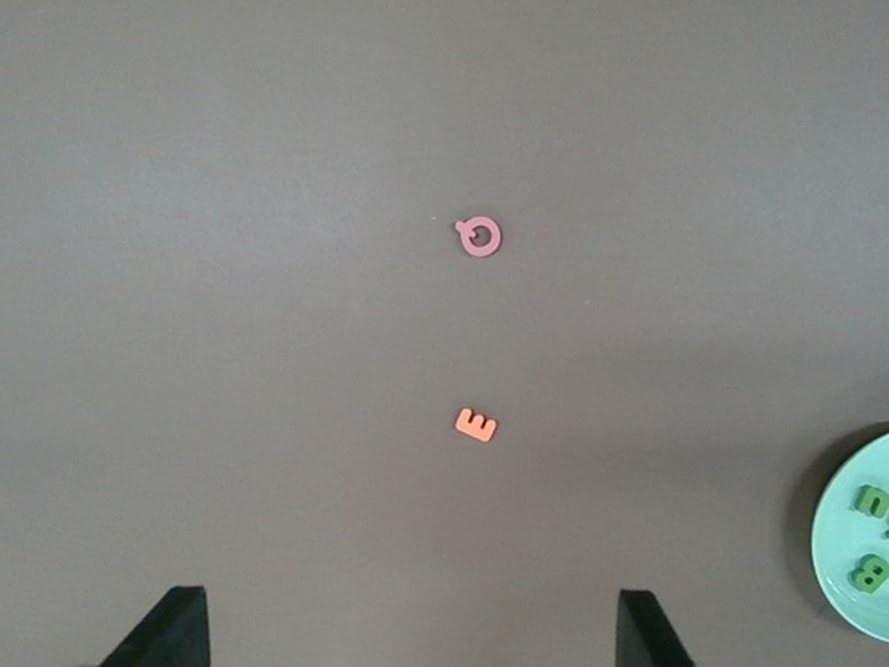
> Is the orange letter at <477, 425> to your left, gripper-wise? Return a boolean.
false
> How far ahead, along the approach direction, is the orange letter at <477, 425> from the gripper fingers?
433 mm ahead.
